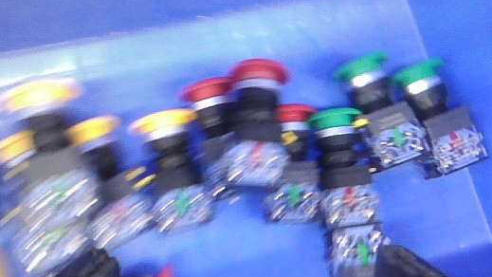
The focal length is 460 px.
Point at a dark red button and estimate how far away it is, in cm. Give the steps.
Position in the image: (254, 68)
Opposite edges: (232, 69), (288, 71)
Span in the image = √((288 - 232)² + (71 - 69)²) = 56 px
Actual span ≈ 3.4 cm
Depth = focal length × actual span / span in the image = 460 × 3.4 / 56 = 27.9 cm
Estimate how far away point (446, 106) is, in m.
0.336
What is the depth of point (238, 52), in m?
0.334
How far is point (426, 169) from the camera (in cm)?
32.3
